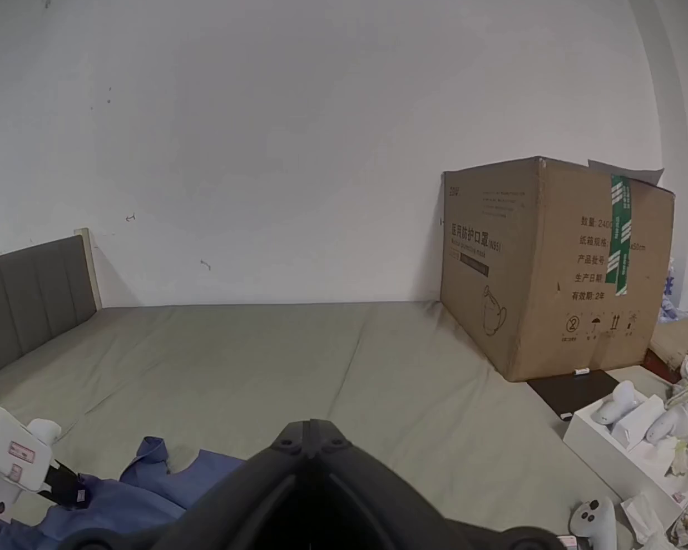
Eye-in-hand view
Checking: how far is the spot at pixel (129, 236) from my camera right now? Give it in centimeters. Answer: 112 cm.
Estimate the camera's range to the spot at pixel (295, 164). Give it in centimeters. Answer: 110 cm.
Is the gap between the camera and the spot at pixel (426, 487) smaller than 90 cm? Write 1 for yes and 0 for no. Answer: 1
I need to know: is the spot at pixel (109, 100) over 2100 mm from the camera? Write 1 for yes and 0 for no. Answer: 0
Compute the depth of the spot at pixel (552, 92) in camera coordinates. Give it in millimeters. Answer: 1027 mm.
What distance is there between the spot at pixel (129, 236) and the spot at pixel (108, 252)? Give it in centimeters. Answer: 14 cm.
